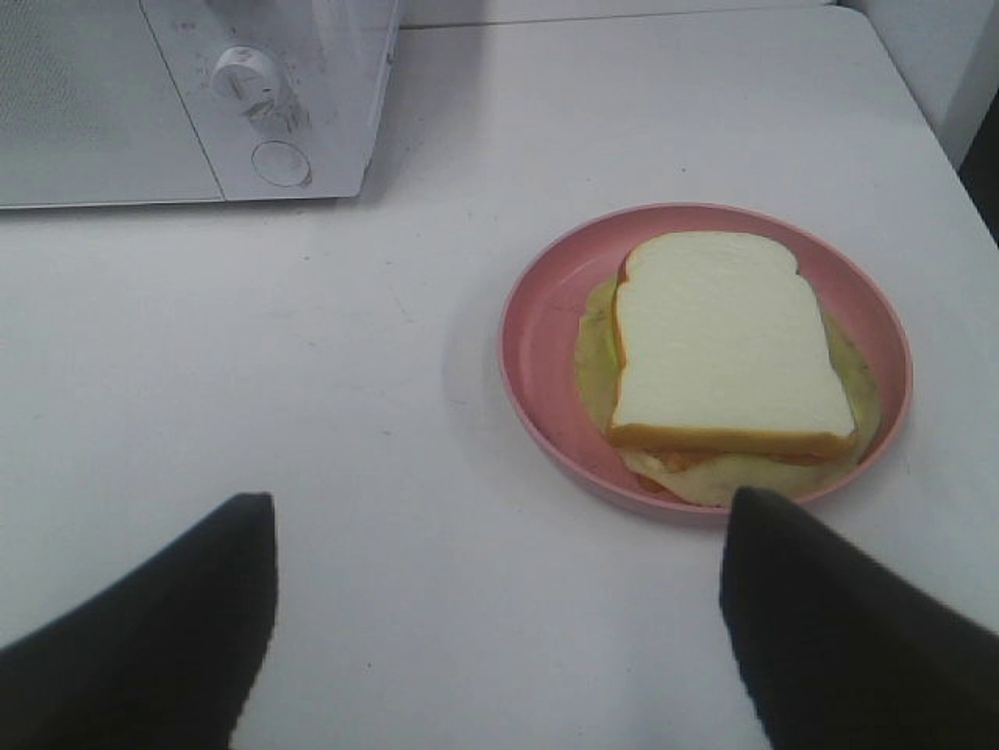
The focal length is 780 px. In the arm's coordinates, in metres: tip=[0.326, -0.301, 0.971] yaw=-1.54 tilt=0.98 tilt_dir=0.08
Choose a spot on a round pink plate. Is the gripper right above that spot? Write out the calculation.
Round pink plate: pixel (539, 335)
Spot straight below the gripper: below the picture
Error right in the picture ≈ 0.015 m
Error up in the picture ≈ 0.220 m
Picture right, in the arm's axes = (cos(yaw), sin(yaw)) = (cos(-1.54), sin(-1.54)) = (0.031, -1.000)
Picture up, in the arm's axes = (-sin(yaw), cos(yaw)) = (1.000, 0.031)
Move = error right × picture right + error up × picture up = 0.015 × (0.031, -1.000) + 0.220 × (1.000, 0.031) = (0.220, -0.008) m
Target = tip + move = (0.326, -0.301) + (0.220, -0.008) = (0.546, -0.309) m
Distance to move = √(0.220² + (-0.008)²) = 0.220 m
Lined up (within 0.02 m)? 0.220 ≥ 0.02, so no
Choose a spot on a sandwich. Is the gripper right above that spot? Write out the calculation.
Sandwich: pixel (725, 344)
Spot straight below the gripper: below the picture
Error right in the picture ≈ 0.103 m
Error up in the picture ≈ 0.174 m
Picture right, in the arm's axes = (cos(yaw), sin(yaw)) = (cos(-1.54), sin(-1.54)) = (0.031, -1.000)
Picture up, in the arm's axes = (-sin(yaw), cos(yaw)) = (1.000, 0.031)
Move = error right × picture right + error up × picture up = 0.103 × (0.031, -1.000) + 0.174 × (1.000, 0.031) = (0.177, -0.098) m
Target = tip + move = (0.326, -0.301) + (0.177, -0.098) = (0.503, -0.399) m
Distance to move = √(0.177² + (-0.098)²) = 0.202 m
Lined up (within 0.02 m)? 0.202 ≥ 0.02, so no
